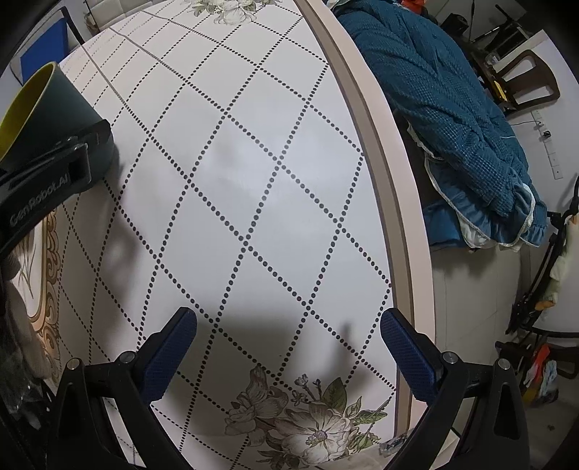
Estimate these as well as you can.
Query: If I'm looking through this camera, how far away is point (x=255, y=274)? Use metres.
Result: 0.151 metres
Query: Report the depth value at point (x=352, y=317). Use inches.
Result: 6.2 inches
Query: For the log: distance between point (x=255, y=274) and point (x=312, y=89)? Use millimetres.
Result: 161 millimetres
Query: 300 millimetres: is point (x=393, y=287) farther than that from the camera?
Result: nope
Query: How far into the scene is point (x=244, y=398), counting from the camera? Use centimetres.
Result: 14.7 centimetres
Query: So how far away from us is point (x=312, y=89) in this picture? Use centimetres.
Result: 15.9 centimetres
